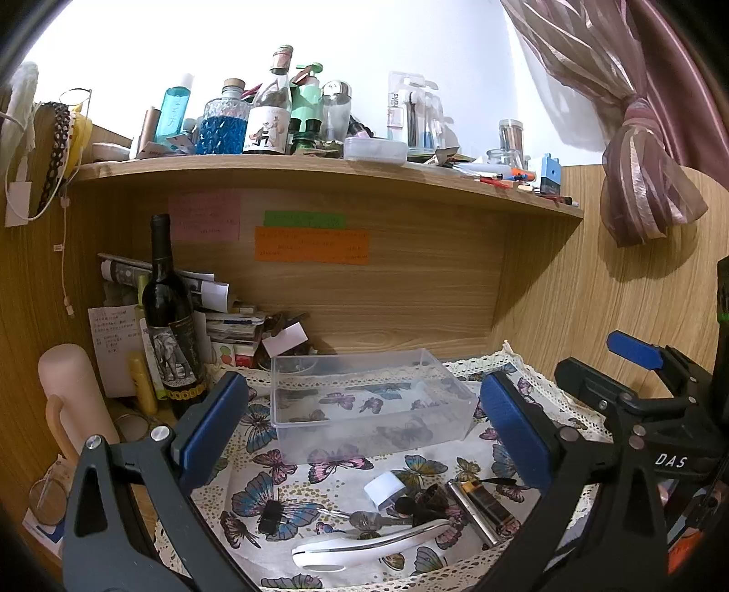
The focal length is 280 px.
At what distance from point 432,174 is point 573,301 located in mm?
342

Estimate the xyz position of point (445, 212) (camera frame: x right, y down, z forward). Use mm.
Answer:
(163, -163, 530)

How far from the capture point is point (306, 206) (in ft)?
1.539

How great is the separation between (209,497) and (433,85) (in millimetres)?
722

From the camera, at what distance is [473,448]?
1.076 feet

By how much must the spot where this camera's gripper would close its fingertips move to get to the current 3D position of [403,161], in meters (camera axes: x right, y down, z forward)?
(0.040, -0.170, 0.131)

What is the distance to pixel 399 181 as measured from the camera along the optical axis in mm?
293

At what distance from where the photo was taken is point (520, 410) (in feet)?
0.256

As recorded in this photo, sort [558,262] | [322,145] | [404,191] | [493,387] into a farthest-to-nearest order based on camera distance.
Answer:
[558,262]
[404,191]
[322,145]
[493,387]

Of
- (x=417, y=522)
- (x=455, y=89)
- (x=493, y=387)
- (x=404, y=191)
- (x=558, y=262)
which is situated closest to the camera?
(x=493, y=387)

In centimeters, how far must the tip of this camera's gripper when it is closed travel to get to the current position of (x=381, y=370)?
36.6

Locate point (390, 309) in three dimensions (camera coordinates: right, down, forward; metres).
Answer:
(0.051, 0.031, 0.560)

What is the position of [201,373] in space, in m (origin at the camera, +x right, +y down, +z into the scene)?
(-0.227, 0.111, 0.331)

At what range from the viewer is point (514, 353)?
0.537 metres

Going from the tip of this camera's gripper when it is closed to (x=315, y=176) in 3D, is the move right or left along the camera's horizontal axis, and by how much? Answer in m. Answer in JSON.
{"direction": "left", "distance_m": 0.055}

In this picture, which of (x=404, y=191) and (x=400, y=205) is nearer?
(x=404, y=191)

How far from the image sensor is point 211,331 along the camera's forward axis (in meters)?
0.361

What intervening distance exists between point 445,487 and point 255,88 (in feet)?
2.082

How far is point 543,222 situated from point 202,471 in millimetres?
594

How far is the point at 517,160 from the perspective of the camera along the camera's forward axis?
0.408 metres

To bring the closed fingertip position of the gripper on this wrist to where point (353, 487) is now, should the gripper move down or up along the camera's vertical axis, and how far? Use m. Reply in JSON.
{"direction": "down", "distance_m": 0.184}

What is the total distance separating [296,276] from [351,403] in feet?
0.801

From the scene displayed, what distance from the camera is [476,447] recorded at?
33.0 cm

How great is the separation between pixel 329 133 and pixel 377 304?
33.1cm

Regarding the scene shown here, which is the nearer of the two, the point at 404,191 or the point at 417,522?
the point at 417,522

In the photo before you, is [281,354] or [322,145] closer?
[322,145]

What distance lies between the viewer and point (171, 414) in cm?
32.6
